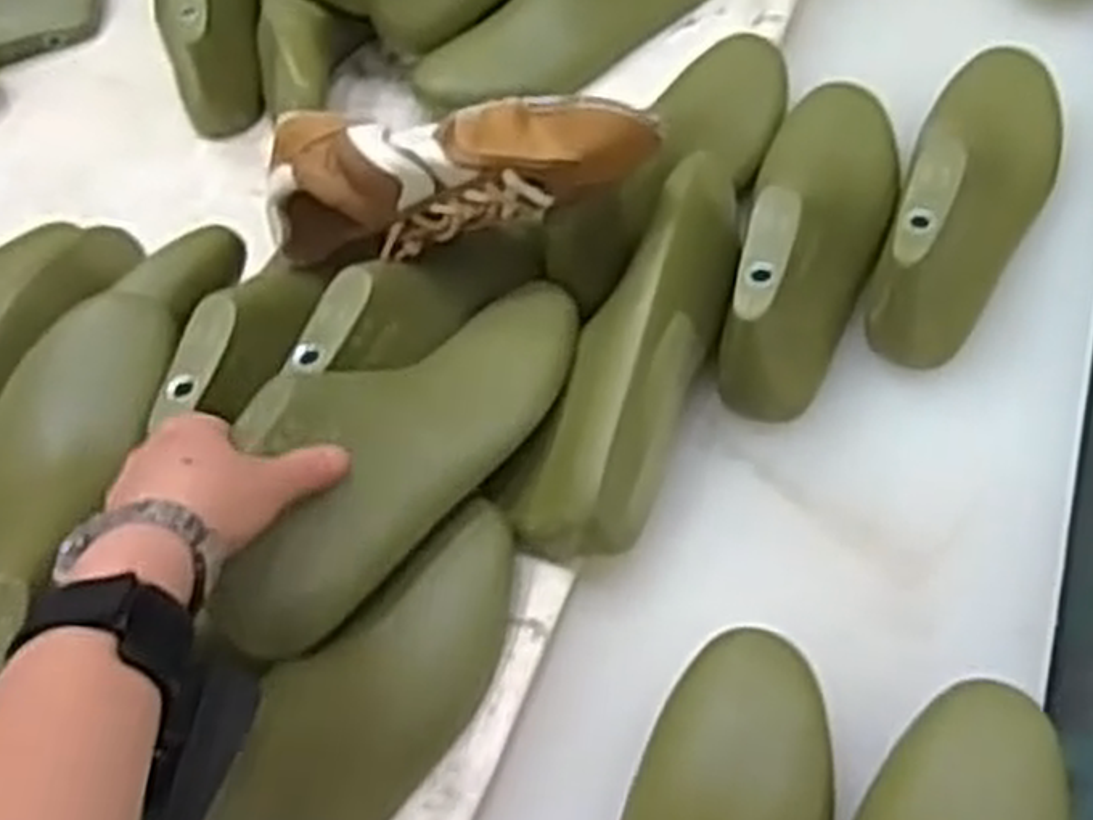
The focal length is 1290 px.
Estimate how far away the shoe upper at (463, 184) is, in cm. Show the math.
Endpoints: (268, 177), (658, 154)
Actual span ≈ 21.1 cm
Span in pixels = √((658 − 268)² + (177 − 154)²) = 391 px
Depth = focal length × actual span / span in pixels = 1290 × 21.1 / 391 = 69.6 cm
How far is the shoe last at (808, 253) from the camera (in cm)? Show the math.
Endpoints: (858, 85), (747, 421)
Actual span ≈ 20.1 cm
Span in pixels = √((858 − 747)² + (421 − 85)²) = 354 px
Depth = focal length × actual span / span in pixels = 1290 × 20.1 / 354 = 73.2 cm
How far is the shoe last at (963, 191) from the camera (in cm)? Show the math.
Endpoints: (1028, 51), (903, 368)
Actual span ≈ 19.6 cm
Span in pixels = √((1028 − 903)² + (368 − 51)²) = 341 px
Depth = focal length × actual span / span in pixels = 1290 × 19.6 / 341 = 74.1 cm
